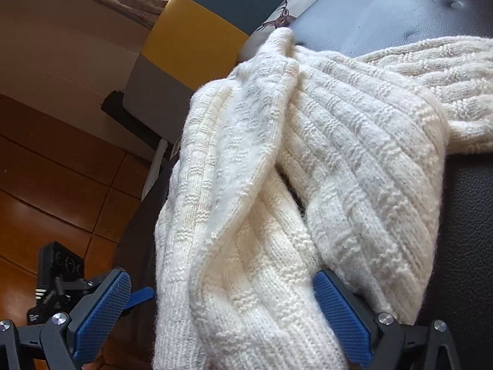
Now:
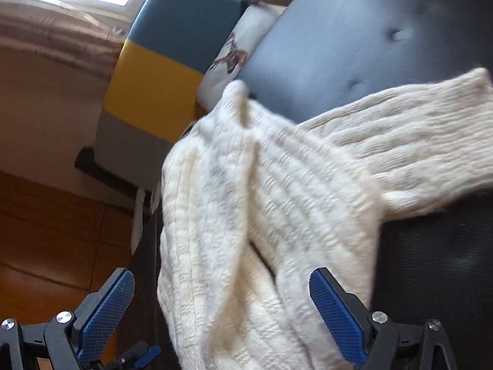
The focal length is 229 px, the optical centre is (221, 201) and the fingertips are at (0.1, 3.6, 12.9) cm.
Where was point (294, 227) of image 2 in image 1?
[339, 146]
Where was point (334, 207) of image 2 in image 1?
[393, 117]
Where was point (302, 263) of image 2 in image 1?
[347, 185]
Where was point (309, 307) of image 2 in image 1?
[355, 241]
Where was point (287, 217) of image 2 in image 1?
[330, 135]
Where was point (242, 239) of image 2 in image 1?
[272, 151]
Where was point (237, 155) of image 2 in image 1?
[278, 76]
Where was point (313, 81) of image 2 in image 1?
[366, 30]
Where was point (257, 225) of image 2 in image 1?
[291, 147]
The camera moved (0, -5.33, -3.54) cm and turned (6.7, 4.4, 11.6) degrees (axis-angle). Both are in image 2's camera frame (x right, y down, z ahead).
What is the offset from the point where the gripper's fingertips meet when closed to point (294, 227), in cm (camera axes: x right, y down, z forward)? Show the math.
Same point in image 1: (339, 146)
Lens distortion: too large to triangulate
Depth ≈ 17.4 cm
Right of the camera ≈ 5.9 cm
Down from the camera ≈ 2.1 cm
From the fingertips = (right, down, depth) − fingertips = (5.9, 2.1, 17.4) − (0.1, 3.6, 12.9) = (5.8, -1.5, 4.5) cm
Between the fingers? no
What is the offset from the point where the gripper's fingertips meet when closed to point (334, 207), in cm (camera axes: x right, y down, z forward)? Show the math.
Same point in image 1: (393, 117)
Lens distortion: too large to triangulate
Depth ≈ 13.4 cm
Right of the camera ≈ 7.3 cm
Down from the camera ≈ 0.4 cm
From the fingertips = (right, down, depth) − fingertips = (7.3, 0.4, 13.4) − (0.1, 3.6, 12.9) = (7.2, -3.2, 0.5) cm
Between the fingers? no
